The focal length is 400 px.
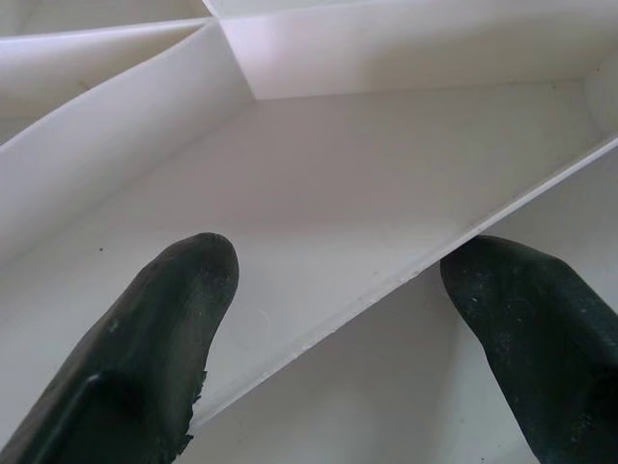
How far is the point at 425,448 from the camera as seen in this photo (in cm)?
9.3

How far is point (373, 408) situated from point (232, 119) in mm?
112

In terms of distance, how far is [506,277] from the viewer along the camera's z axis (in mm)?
74

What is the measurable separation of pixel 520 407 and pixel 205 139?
131 mm

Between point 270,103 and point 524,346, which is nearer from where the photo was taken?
point 524,346

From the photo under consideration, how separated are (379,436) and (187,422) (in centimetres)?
4.5

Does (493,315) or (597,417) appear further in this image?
(493,315)

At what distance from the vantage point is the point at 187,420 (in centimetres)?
7.6

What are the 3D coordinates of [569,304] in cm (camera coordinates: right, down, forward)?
(4.0, 1.1, 6.1)

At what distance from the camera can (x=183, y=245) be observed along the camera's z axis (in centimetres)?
8.5

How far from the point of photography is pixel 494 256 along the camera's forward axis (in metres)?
0.076

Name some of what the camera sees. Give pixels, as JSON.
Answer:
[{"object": "thin rib", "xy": [387, 290]}]

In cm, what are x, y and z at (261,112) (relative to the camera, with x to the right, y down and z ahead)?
(-2.0, -4.6, 14.9)

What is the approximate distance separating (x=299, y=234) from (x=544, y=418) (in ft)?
0.247

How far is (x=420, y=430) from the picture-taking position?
9.4cm

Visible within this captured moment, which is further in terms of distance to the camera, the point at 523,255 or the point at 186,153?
the point at 186,153

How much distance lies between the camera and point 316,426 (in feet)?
0.322

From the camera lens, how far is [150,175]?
15.3cm
